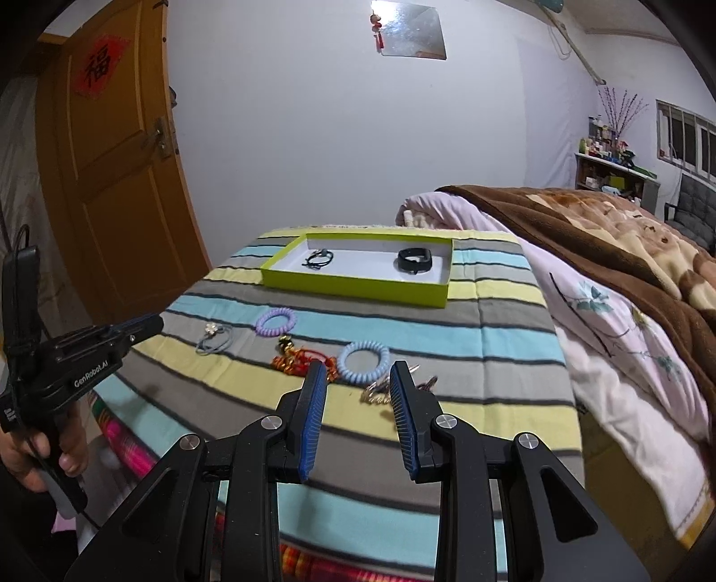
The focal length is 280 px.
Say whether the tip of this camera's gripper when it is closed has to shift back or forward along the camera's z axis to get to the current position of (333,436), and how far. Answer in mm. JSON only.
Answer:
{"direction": "forward", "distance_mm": 80}

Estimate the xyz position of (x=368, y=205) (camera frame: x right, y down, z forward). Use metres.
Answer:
(0.070, -0.533, 1.478)

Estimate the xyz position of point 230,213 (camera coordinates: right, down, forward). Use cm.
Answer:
(-67.9, -47.1, 132.6)

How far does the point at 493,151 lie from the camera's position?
4.656 ft

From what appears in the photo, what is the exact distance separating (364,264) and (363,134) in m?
1.140

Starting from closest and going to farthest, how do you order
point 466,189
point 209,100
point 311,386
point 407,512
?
point 311,386 < point 407,512 < point 466,189 < point 209,100

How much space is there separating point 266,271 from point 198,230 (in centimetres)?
86.8

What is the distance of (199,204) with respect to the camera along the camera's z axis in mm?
1249

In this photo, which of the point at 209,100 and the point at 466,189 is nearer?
the point at 466,189

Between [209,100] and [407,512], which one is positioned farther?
[209,100]

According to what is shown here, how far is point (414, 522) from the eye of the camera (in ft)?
0.459

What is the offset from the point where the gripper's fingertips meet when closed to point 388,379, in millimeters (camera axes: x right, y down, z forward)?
(30, 38, 126)

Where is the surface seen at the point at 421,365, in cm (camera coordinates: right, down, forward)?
(6.6, 6.4, 26.5)

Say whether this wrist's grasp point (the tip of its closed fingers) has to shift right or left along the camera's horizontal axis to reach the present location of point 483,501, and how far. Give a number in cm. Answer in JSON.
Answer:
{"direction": "right", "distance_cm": 2.9}

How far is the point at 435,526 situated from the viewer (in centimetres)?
13.5

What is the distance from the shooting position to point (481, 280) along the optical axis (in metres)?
0.368

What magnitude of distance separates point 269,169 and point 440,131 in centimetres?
97.5

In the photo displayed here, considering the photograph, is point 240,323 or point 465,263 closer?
point 240,323

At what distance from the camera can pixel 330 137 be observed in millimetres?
1233

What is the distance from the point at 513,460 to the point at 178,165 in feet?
4.104

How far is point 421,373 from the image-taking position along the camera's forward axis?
0.256 m

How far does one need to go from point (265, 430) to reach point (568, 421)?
0.247 meters

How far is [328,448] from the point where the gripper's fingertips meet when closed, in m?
0.111

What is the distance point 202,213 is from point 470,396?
60.01 inches

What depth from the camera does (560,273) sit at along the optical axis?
429 mm

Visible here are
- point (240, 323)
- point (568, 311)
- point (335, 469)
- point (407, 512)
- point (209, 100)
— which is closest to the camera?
point (407, 512)

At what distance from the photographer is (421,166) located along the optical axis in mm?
1406
